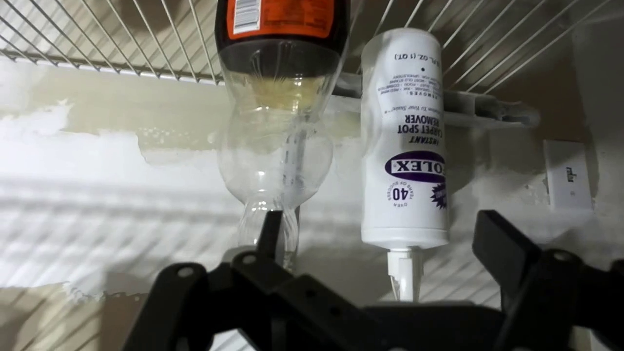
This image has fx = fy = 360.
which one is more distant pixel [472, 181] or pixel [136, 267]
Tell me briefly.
Looks like pixel [472, 181].

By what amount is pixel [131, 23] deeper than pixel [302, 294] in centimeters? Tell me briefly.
Close to 43.0 centimeters.

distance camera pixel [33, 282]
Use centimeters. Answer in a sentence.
The camera is 43.9 centimeters from pixel [33, 282].

